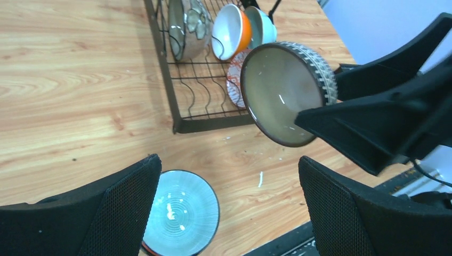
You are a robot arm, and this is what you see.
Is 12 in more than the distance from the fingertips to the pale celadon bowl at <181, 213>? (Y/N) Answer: Y
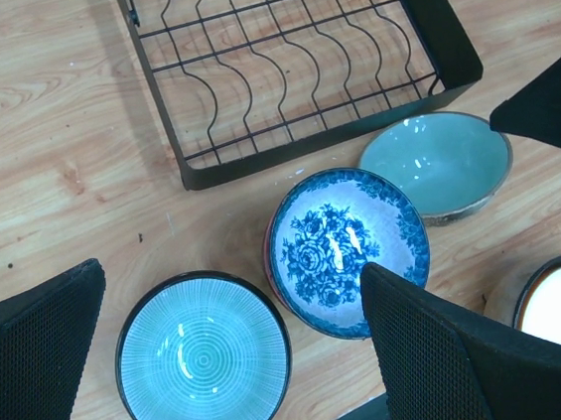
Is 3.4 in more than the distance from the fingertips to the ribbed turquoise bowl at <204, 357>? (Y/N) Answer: N
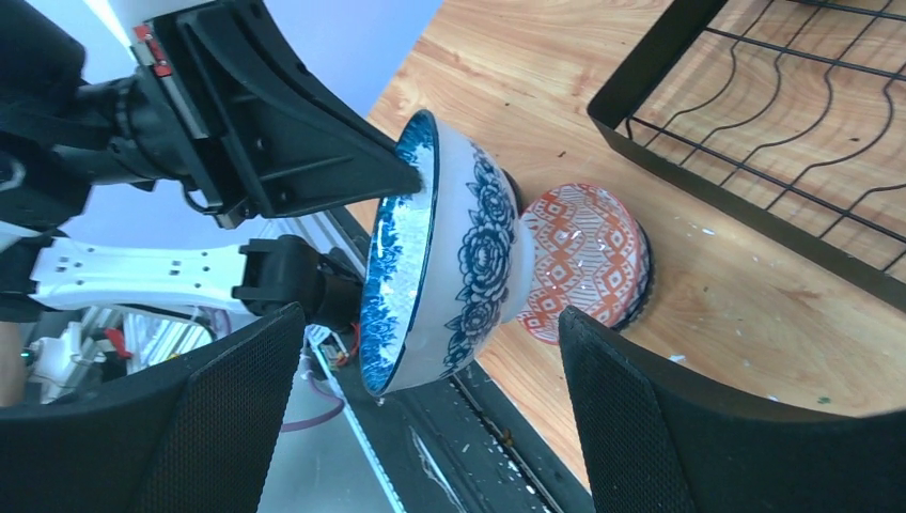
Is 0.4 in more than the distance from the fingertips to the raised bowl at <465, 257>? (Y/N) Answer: N
